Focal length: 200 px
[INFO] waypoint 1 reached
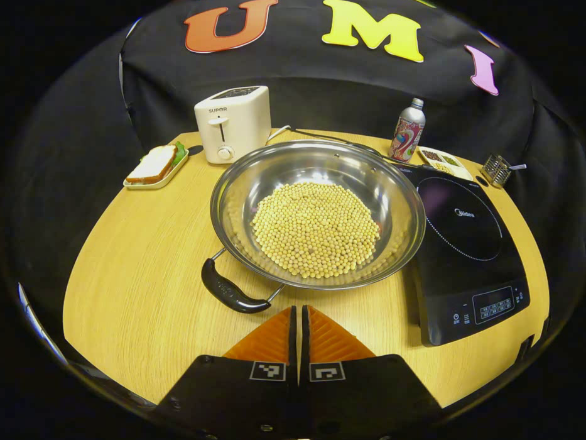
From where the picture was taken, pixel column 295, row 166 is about 314 millimetres away.
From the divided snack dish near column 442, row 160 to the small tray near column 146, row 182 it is 715 millimetres.
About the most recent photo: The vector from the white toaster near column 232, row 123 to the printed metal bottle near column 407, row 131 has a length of 360 millimetres.
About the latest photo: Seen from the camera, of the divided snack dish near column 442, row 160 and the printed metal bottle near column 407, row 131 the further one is the divided snack dish.
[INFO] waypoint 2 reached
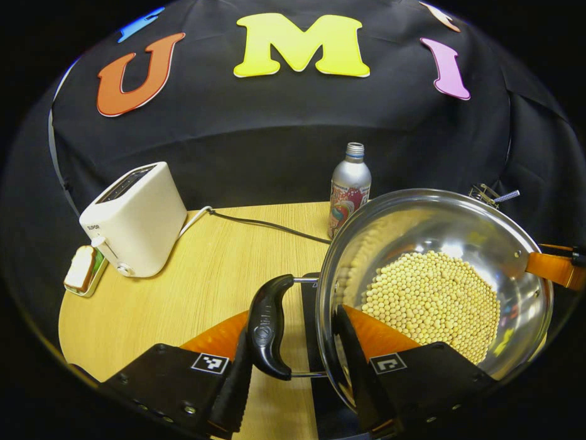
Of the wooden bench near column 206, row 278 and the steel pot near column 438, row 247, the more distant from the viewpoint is the wooden bench.
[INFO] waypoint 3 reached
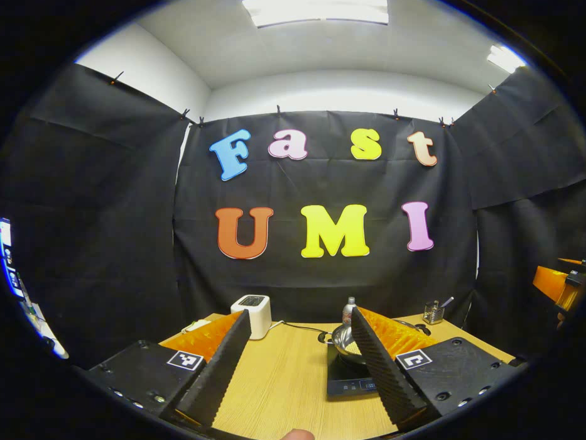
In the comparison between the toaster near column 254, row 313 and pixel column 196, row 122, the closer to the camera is the toaster near column 254, row 313.
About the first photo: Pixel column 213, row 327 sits 181 millimetres from the camera.
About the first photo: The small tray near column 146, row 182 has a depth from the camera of 335 millimetres.
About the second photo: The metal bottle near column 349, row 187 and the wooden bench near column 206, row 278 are 264 millimetres apart.
